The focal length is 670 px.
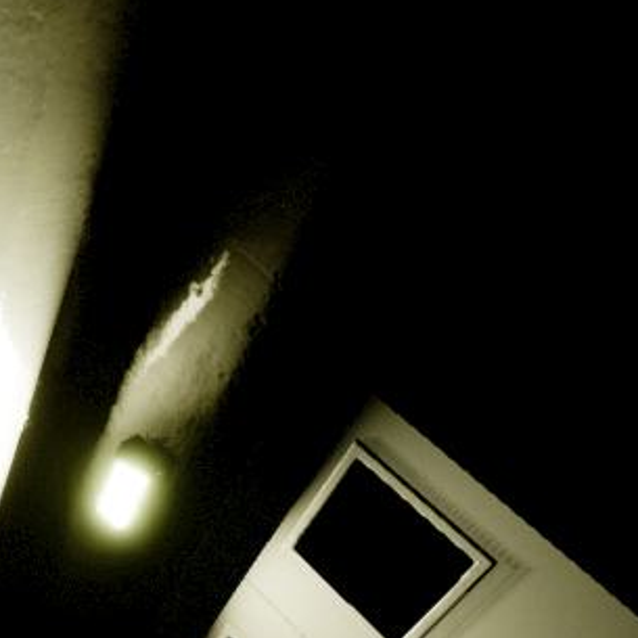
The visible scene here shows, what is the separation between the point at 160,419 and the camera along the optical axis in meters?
3.48

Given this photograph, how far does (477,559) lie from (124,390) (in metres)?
2.00

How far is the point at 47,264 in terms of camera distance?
2865 millimetres

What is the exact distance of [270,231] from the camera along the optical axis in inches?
113

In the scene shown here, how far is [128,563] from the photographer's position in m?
3.90

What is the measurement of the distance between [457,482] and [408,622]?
824 millimetres

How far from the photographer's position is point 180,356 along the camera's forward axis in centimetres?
330

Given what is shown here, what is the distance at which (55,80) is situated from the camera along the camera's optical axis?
2332mm

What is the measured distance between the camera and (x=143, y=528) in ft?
12.3

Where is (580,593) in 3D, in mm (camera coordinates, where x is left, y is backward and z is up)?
(-1037, -2600, -1095)

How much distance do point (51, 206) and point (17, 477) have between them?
1.88m

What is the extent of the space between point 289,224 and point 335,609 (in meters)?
1.92

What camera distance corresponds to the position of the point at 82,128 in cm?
256

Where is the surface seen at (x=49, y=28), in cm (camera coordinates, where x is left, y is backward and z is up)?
(86, -219, 92)

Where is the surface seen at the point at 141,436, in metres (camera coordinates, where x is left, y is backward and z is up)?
(0.96, -3.59, -0.65)

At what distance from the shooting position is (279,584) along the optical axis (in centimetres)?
345
